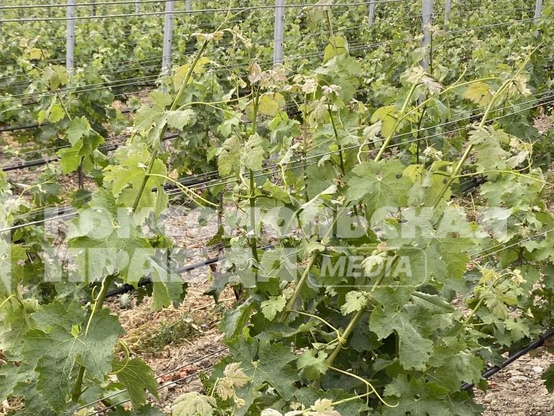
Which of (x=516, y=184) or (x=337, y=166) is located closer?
(x=337, y=166)

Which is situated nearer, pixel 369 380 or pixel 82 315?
pixel 82 315

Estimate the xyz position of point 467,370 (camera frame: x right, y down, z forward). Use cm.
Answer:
(48, 41, 216)

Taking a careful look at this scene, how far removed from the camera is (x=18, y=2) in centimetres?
1815

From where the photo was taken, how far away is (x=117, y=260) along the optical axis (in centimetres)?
177

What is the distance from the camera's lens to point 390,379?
7.10ft

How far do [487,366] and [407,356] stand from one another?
1494mm

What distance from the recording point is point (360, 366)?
86.2 inches

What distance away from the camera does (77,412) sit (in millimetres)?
1875

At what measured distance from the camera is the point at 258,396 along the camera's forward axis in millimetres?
1995

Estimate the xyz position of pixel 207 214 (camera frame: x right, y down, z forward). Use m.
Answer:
(-0.27, 0.03, 3.23)

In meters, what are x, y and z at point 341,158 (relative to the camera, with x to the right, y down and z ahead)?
(0.18, -0.14, 2.39)

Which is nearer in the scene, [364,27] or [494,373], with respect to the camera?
[494,373]

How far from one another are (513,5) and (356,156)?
600 inches

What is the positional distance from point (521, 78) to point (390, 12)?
1405 centimetres

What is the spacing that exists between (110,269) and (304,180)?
0.84 meters

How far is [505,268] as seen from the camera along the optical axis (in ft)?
11.2

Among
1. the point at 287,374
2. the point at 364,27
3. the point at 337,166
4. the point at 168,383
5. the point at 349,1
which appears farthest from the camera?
the point at 349,1

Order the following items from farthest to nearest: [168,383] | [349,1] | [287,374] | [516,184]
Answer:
[349,1], [168,383], [516,184], [287,374]

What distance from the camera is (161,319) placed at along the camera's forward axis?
16.1 feet

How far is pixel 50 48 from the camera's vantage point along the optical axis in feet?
35.0

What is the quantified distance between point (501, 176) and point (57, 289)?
204cm

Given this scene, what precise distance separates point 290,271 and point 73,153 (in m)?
1.06
